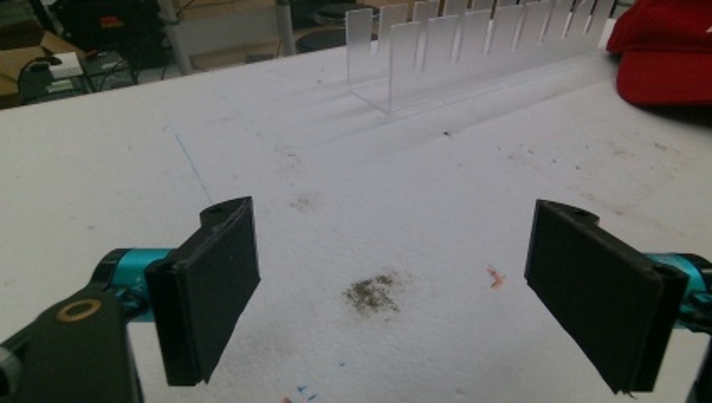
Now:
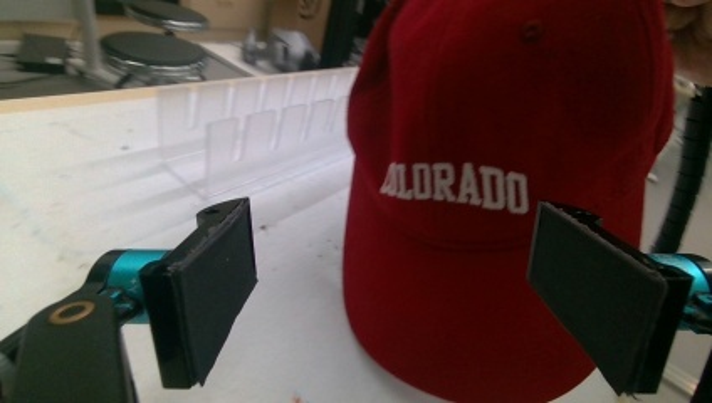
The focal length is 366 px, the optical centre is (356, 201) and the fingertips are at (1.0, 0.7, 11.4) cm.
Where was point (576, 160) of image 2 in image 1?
out of view
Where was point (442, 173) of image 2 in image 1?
out of view
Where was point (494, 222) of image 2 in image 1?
out of view
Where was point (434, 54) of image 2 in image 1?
out of view
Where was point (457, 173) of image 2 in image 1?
out of view
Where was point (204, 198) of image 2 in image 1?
[386, 113]
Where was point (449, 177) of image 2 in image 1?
out of view
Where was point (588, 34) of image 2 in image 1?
out of view
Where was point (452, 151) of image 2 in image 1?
out of view
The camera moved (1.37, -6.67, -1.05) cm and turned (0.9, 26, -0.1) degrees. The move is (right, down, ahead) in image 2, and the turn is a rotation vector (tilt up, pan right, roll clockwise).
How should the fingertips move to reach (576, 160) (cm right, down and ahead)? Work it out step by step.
Same point in image 1: out of view, so can't triangulate
Depth by eye ≈ 15.2 cm
Right of the camera ≈ 9.3 cm
Down from the camera ≈ -1.7 cm
From the fingertips = (right, down, depth) - fingertips = (9.3, -1.7, 15.2) - (1.0, 0.7, 11.4) = (8.3, -2.4, 3.8) cm
Between the fingers? no
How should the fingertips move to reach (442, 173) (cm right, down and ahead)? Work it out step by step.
Same point in image 1: out of view, so can't triangulate
Depth by eye ≈ 17.1 cm
Right of the camera = (x - centre x) × depth / focal length = (442 - 356) × 17.1 / 366 = 4.0 cm
Down from the camera = (y - centre y) × depth / focal length = (173 - 201) × 17.1 / 366 = -1.3 cm
From the fingertips = (right, down, depth) - fingertips = (4.0, -1.3, 17.1) - (1.0, 0.7, 11.4) = (3.0, -2.0, 5.7) cm
Between the fingers? no
